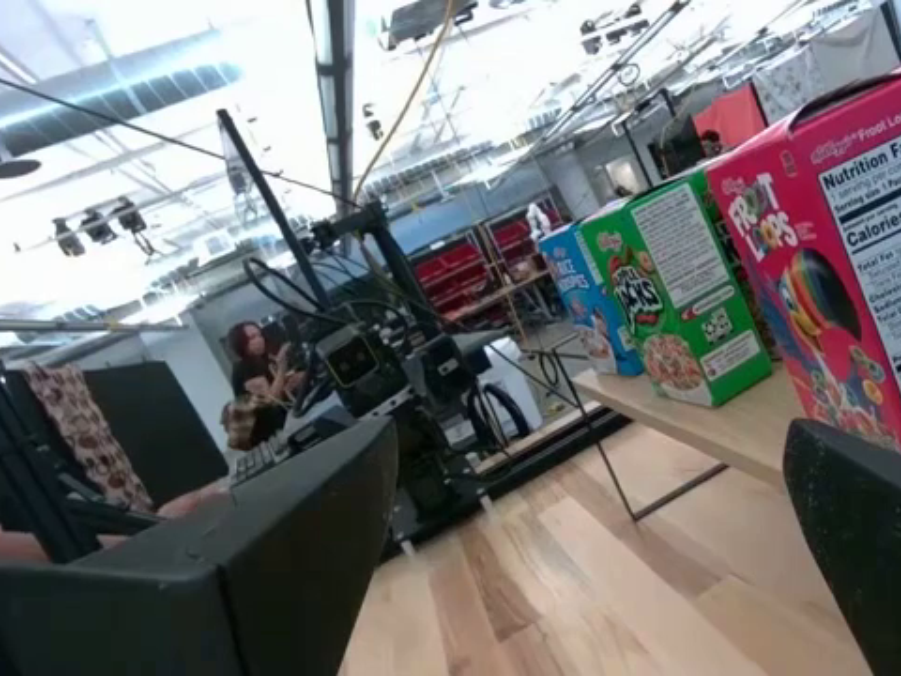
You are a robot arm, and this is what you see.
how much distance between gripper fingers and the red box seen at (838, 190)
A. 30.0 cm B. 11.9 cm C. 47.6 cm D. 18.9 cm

B.

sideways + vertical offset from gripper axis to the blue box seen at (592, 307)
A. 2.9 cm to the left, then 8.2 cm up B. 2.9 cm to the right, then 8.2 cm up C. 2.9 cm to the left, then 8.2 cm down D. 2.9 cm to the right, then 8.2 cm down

D.

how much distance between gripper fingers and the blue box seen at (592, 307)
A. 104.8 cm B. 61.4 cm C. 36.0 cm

C.

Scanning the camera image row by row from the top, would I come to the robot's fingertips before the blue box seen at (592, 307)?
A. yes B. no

B.

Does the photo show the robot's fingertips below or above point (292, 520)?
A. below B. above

B.

